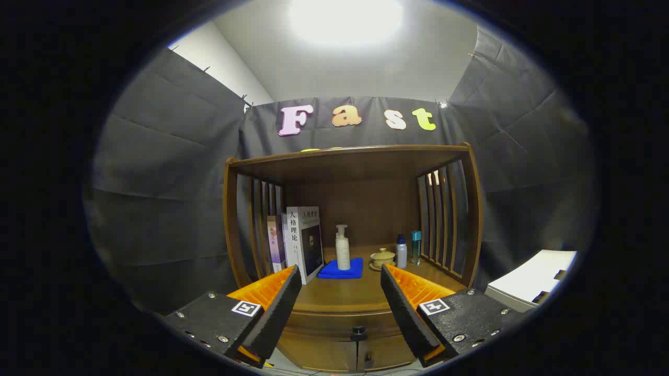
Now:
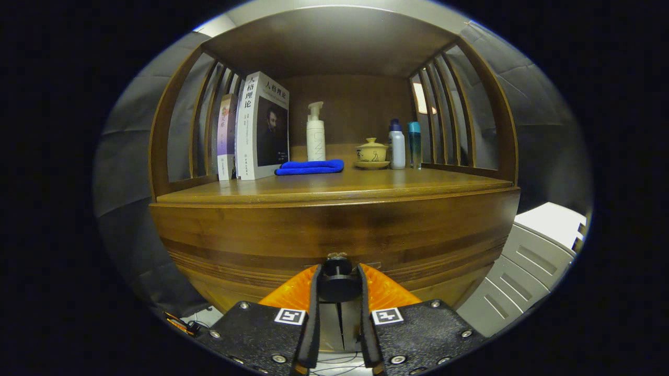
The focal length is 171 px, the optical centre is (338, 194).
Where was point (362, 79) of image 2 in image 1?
[377, 186]
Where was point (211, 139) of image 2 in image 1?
[266, 251]
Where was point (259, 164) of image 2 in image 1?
[307, 275]
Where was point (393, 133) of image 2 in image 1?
[399, 247]
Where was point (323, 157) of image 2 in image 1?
[348, 265]
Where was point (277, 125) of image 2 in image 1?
[314, 242]
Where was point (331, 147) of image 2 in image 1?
[353, 247]
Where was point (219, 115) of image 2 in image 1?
[268, 233]
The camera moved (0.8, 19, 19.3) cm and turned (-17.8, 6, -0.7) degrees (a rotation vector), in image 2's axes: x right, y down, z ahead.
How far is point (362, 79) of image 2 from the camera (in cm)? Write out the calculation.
Match in image 1: (377, 186)
Lens distortion: too large to triangulate
Estimated depth: about 42.6 cm
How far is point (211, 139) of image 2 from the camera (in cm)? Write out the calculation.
Match in image 1: (266, 251)
Lens distortion: too large to triangulate
Estimated depth: about 27.2 cm
